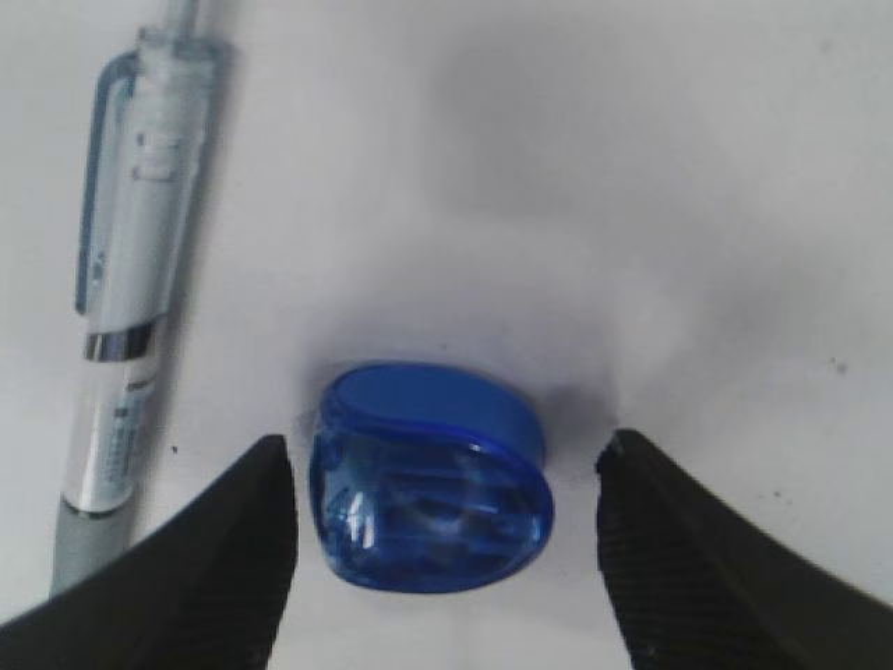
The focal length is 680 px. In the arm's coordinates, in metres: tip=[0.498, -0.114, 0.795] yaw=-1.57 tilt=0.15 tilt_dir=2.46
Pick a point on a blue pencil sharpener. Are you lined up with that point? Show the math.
Blue pencil sharpener: at (426, 482)
Where the gripper would land: (443, 451)
Offset right in the image ≈ -0.002 m
Offset up in the image ≈ 0.005 m, after correcting for the viewing angle (in raw pixels, the point is below the landing spot)
Image right, in the arm's axes = (cos(yaw), sin(yaw)) = (cos(-1.57), sin(-1.57)) = (0.001, -1.000)
Image up, in the arm's axes = (-sin(yaw), cos(yaw)) = (1.000, 0.001)
Move = offset right × image right + offset up × image up = -0.002 × (0.001, -1.000) + 0.005 × (1.000, 0.001) = (0.005, 0.002) m
New position = tip + move = (0.498, -0.114) + (0.005, 0.002) = (0.503, -0.112) m
Distance to move = √(0.005² + 0.002²) = 0.005 m
Lined up (within 0.02 m)? 0.005 < 0.02, so yes
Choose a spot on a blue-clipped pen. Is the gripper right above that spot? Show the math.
Blue-clipped pen: at (133, 321)
Where the gripper would land: (443, 451)
Offset right in the image ≈ -0.048 m
Offset up in the image ≈ 0.027 m
Image right, in the arm's axes = (cos(yaw), sin(yaw)) = (cos(-1.57), sin(-1.57)) = (0.001, -1.000)
Image up, in the arm's axes = (-sin(yaw), cos(yaw)) = (1.000, 0.001)
Move = offset right × image right + offset up × image up = -0.048 × (0.001, -1.000) + 0.027 × (1.000, 0.001) = (0.027, 0.048) m
New position = tip + move = (0.498, -0.114) + (0.027, 0.048) = (0.525, -0.066) m
Distance to move = √(0.027² + 0.048²) = 0.055 m
Lined up (within 0.02 m)? 0.055 ≥ 0.02, so no
